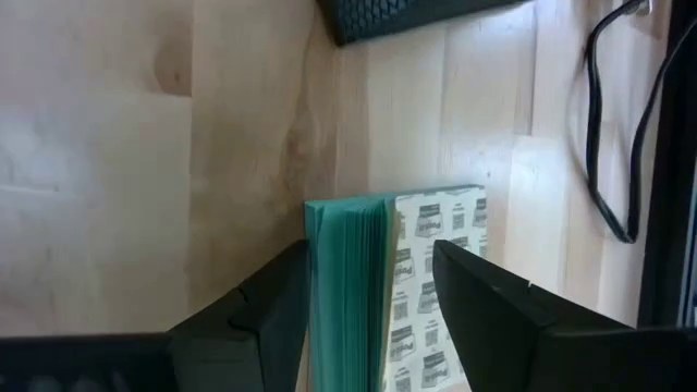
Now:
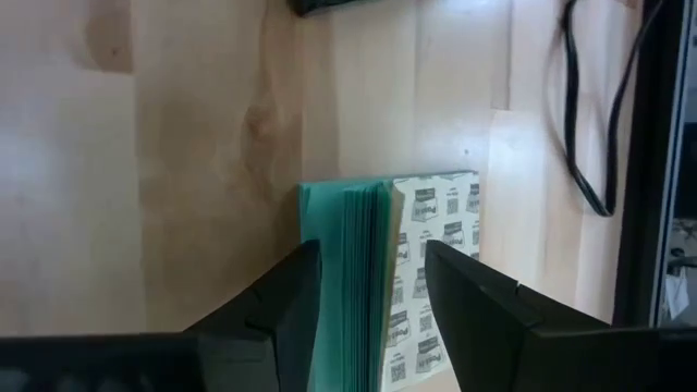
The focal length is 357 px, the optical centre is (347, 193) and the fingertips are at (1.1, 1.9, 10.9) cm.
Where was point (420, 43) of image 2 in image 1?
[448, 71]
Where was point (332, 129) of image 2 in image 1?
[363, 149]
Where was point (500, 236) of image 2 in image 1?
[518, 255]
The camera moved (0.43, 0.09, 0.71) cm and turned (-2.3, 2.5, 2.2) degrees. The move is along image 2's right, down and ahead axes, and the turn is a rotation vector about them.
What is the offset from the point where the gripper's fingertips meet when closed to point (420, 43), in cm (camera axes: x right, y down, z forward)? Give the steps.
In image 1: (448, 71)
Lens distortion: small
Corrected for the turn = (448, 71) rotated by (2.3, -2.5, -2.2) degrees = (428, 53)
Shift in y = 53 − 43 = 10 px
Pixels from centre = 53 − 193 = -140 px
Depth = (focal length × move down − pixels from centre × move ahead) / shift = (357 × 0.09 − (-140) × 0.71) / 10 = (32.13 − (-99.4)) / 10 = 131.53 / 10 = 13.2 cm
Right of the camera = (x − centre x) × depth / focal length = (420 − 347) × 13.2 / 357 = 2.7 cm
Down from the camera = (y − centre y) × depth / focal length = (43 − 193) × 13.2 / 357 = -5.5 cm
From the fingertips = (right, down, depth) − fingertips = (2.7, -5.5, 13.2) − (1.1, 1.9, 10.9) = (1.6, -7.4, 2.3) cm
Is that point where the fingertips would close? no
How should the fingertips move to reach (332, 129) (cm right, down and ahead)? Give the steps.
In image 1: (363, 149)
Lens distortion: small
Corrected for the turn = (363, 149) rotated by (2.3, -2.5, -2.2) degrees = (345, 134)
Shift in x = 345 − 332 = 13 px
Pixels from centre = 345 − 347 = -2 px
Depth = (focal length × move right − pixels from centre × move ahead) / shift = (357 × 0.43 − (-2) × 0.71) / 13 = (153.51 − (-1.42)) / 13 = 154.93 / 13 = 11.9 cm
Right of the camera = (x − centre x) × depth / focal length = (332 − 347) × 11.9 / 357 = -0.5 cm
Down from the camera = (y − centre y) × depth / focal length = (129 − 193) × 11.9 / 357 = -2.1 cm
From the fingertips = (right, down, depth) − fingertips = (-0.5, -2.1, 11.9) − (1.1, 1.9, 10.9) = (-1.6, -4.0, 1.0) cm
Is that point where the fingertips would close? no
